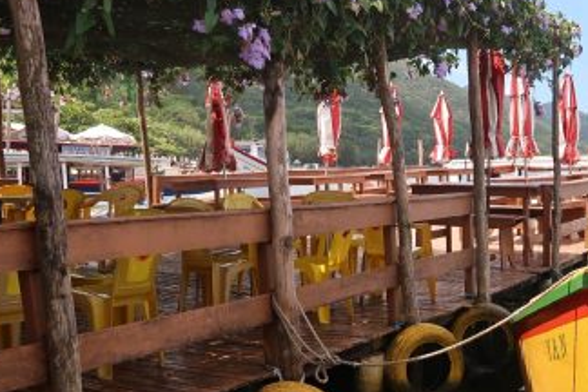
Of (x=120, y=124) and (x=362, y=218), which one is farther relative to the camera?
(x=120, y=124)

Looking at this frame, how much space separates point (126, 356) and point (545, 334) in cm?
287

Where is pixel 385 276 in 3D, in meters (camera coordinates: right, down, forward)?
(0.88, 0.77, 7.82)

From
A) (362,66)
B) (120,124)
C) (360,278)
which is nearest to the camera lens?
(360,278)

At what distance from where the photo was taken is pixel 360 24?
6595 millimetres

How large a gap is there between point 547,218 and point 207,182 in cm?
525

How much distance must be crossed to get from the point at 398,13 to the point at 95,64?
183 inches

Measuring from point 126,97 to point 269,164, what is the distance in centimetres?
645

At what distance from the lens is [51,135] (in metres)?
4.92

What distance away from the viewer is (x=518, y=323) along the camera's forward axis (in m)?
6.27

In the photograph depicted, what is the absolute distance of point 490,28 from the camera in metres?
8.44

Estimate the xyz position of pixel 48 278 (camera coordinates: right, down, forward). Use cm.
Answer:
(-136, 47, 481)

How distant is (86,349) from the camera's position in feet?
16.9

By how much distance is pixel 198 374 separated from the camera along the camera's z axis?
632cm

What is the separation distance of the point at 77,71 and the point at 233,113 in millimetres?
2352

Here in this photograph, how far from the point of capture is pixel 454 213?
8850 mm

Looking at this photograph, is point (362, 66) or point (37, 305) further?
point (362, 66)

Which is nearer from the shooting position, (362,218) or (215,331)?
(215,331)

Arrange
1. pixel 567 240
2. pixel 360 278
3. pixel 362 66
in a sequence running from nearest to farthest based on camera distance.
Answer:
pixel 360 278, pixel 362 66, pixel 567 240

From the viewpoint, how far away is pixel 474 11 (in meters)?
8.05

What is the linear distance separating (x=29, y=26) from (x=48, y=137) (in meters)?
0.60

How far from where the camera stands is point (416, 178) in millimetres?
17582

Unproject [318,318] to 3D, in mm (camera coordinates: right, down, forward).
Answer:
(249, 1217, 8201)
